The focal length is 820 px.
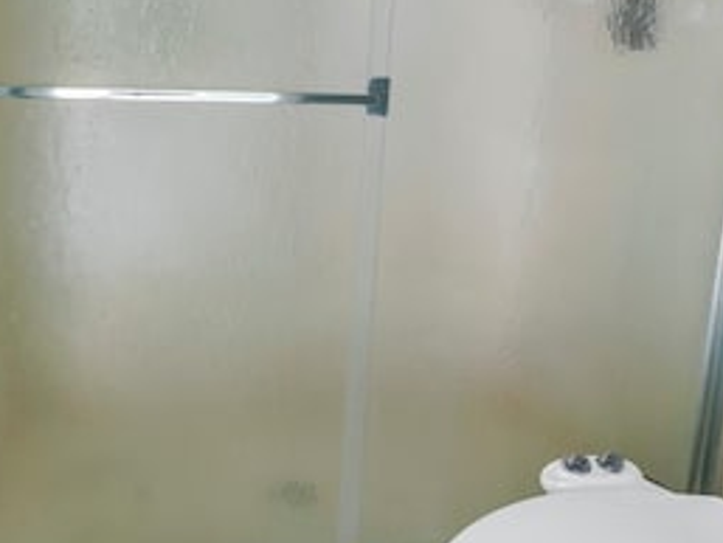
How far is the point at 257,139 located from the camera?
1408 millimetres

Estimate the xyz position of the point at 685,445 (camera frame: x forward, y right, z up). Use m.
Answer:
(1.82, 0.64, -0.34)

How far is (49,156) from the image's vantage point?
4.36ft

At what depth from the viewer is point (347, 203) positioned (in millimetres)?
1483

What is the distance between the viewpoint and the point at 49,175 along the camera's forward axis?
1343mm

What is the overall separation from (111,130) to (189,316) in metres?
0.37

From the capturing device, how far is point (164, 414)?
1530 mm

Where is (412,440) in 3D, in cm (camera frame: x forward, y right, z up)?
(167, 9, -32)

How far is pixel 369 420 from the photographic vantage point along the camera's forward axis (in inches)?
64.0

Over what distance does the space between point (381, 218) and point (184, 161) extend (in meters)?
0.37

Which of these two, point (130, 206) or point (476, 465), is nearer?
point (130, 206)

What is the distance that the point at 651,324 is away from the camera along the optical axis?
1.72 meters

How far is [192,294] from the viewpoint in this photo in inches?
58.0

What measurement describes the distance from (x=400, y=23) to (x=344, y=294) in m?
0.50

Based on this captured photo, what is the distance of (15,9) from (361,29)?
0.58 metres

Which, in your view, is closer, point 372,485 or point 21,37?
point 21,37

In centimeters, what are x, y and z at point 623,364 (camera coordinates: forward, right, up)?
(174, 50, -17)

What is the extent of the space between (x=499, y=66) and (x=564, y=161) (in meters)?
0.22

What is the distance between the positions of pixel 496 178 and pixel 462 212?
0.09m

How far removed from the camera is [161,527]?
1586mm

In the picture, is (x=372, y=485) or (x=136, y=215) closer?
(x=136, y=215)
